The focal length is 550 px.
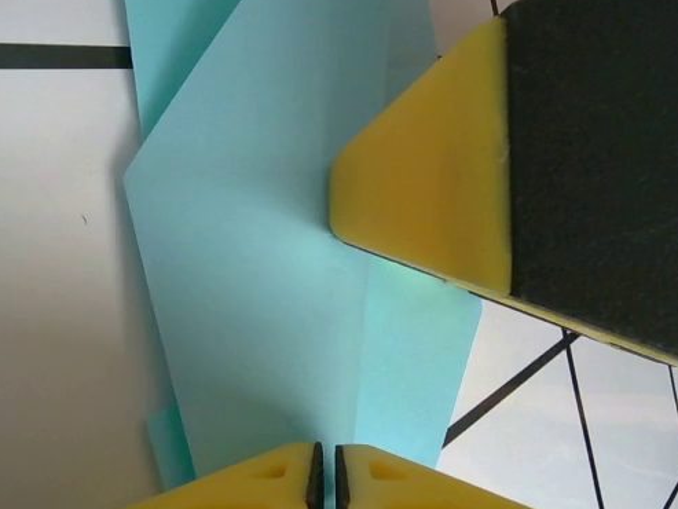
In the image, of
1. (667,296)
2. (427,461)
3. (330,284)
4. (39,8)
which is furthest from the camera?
(427,461)

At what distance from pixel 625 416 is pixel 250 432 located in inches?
7.41

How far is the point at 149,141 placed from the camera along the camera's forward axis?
95mm

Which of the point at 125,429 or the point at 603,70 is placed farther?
the point at 125,429

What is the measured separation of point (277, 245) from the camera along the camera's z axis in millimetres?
101

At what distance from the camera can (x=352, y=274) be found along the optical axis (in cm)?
11.4

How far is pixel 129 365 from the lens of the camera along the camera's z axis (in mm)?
89

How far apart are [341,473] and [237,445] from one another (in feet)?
0.084

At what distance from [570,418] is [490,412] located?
0.170ft

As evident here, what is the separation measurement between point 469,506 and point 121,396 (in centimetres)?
5.6

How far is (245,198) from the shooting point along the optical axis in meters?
0.099

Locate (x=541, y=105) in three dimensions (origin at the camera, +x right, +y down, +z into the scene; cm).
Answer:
(2.4, -1.7, 6.4)

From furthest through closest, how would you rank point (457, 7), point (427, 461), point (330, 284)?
point (457, 7) → point (427, 461) → point (330, 284)

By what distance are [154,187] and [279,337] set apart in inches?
1.38

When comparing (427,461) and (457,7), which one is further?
(457,7)

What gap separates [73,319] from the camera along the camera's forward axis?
84mm

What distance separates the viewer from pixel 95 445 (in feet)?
0.274

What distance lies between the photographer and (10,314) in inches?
3.06

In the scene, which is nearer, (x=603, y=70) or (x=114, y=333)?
(x=603, y=70)

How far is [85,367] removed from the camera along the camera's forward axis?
84 millimetres

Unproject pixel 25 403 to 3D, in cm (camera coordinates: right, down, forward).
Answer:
(-4.6, 2.2, 7.8)

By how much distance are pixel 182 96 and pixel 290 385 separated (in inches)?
2.25

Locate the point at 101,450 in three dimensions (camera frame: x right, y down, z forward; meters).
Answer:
(-0.038, 0.031, 0.084)
